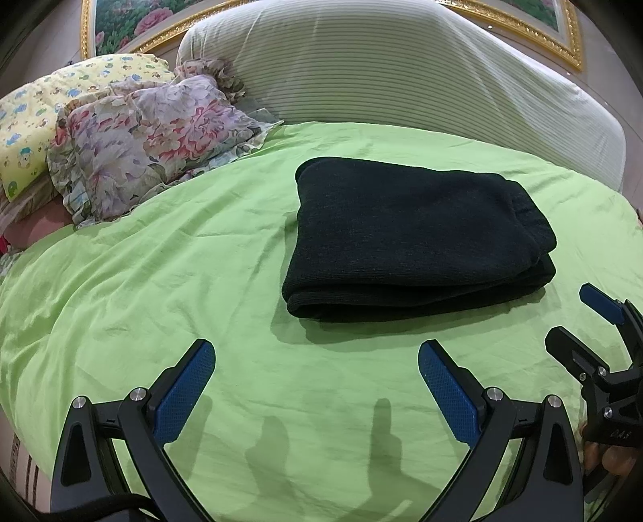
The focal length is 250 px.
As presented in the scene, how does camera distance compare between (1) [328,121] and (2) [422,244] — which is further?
(1) [328,121]

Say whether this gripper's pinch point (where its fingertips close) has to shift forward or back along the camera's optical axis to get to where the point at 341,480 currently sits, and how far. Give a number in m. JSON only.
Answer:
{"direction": "back", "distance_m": 0.030}

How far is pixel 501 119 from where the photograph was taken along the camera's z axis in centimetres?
36.3

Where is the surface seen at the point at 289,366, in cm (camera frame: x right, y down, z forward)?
(-2.0, 6.5, 15.7)

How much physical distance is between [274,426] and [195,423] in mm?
54

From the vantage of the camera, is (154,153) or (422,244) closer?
(422,244)

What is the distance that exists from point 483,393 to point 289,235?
22.4 cm

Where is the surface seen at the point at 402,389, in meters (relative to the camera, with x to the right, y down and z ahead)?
(0.055, 0.078, 0.141)

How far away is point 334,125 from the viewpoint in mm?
467

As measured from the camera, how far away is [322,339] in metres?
0.17

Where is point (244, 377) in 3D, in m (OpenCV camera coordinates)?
(-0.051, 0.073, 0.151)

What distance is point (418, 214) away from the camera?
0.621 ft

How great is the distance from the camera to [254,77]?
0.43 m

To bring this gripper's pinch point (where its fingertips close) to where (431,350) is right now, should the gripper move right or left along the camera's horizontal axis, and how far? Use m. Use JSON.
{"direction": "right", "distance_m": 0.049}

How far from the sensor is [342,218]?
19.0 centimetres

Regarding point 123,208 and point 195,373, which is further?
point 123,208

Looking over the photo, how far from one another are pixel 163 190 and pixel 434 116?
21.82 inches

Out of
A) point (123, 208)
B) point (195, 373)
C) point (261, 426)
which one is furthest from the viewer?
point (123, 208)

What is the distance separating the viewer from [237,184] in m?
0.33

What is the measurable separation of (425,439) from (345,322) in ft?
0.34

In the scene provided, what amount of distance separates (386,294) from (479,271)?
7.4 cm

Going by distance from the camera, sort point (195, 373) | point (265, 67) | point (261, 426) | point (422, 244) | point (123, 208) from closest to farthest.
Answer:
point (195, 373), point (261, 426), point (422, 244), point (123, 208), point (265, 67)

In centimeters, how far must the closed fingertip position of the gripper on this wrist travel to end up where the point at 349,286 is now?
4.2

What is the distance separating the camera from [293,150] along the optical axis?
1.344 feet

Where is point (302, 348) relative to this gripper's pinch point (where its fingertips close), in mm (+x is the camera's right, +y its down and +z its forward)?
(-11, 21, 36)

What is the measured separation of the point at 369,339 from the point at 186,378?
4.96 inches

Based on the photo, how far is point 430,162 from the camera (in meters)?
0.35
